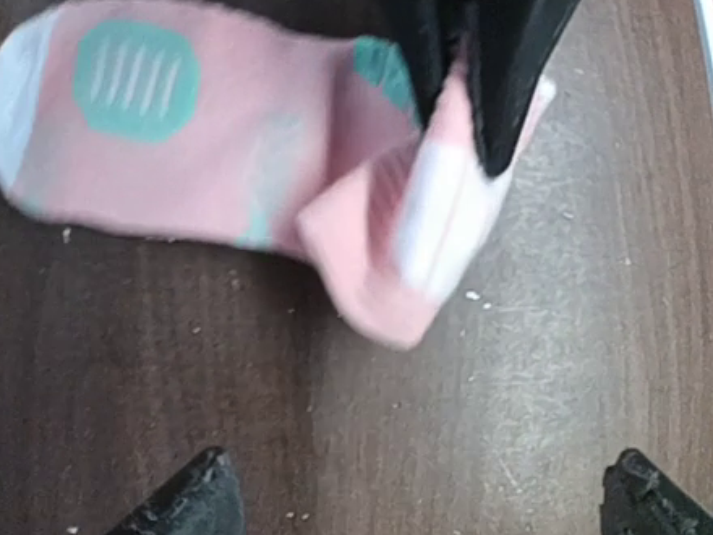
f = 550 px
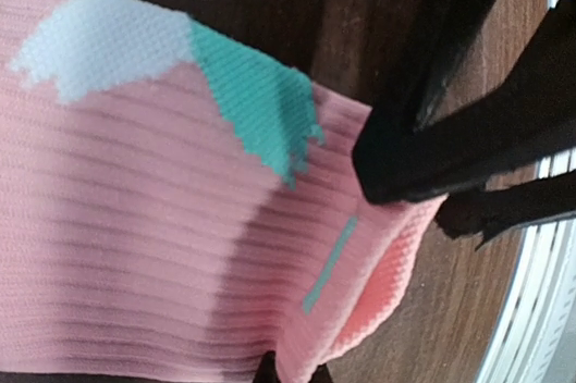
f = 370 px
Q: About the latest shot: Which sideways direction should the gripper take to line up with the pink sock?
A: left
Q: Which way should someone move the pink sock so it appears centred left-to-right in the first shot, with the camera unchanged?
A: right
